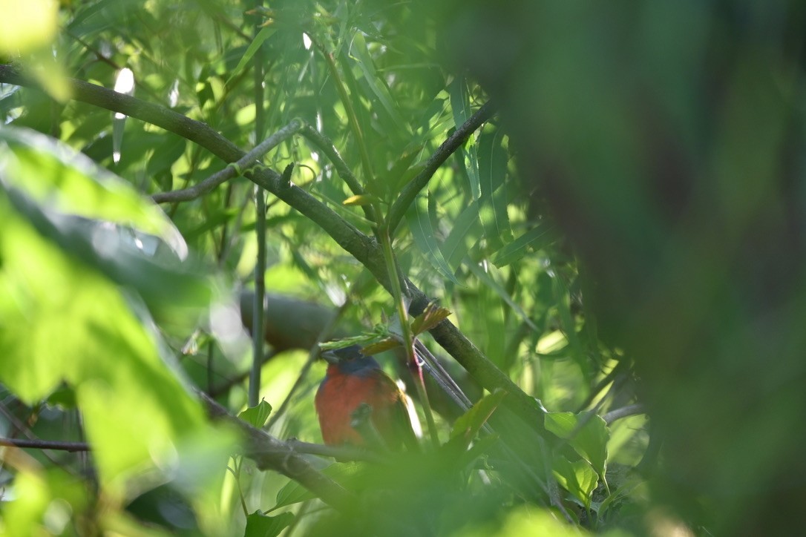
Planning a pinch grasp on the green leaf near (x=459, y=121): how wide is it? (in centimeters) 1.7 cm
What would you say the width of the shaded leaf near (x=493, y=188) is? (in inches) 0.9 in
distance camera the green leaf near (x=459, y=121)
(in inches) 43.3 in
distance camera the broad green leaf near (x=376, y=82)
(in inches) 48.2 in
